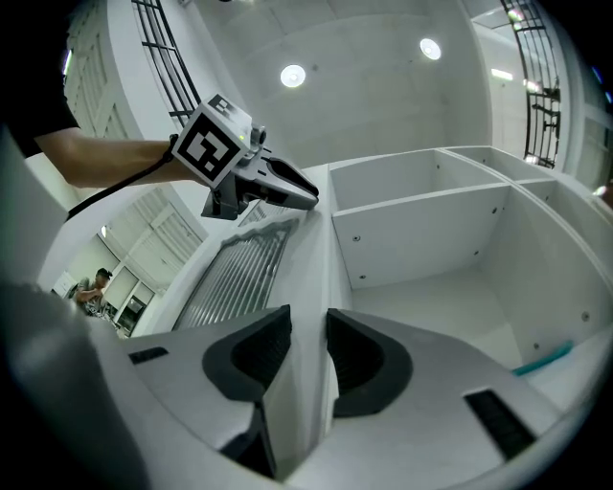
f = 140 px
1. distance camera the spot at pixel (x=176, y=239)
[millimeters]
1847 millimeters.
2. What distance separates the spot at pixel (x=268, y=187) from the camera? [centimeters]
16.9 centimeters.
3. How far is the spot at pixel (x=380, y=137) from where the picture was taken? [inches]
139.6 inches.
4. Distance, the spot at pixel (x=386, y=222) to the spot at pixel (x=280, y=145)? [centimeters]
456.0 centimeters.
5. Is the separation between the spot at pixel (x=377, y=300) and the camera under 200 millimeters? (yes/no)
No.
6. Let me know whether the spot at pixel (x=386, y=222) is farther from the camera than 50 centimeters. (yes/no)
No.
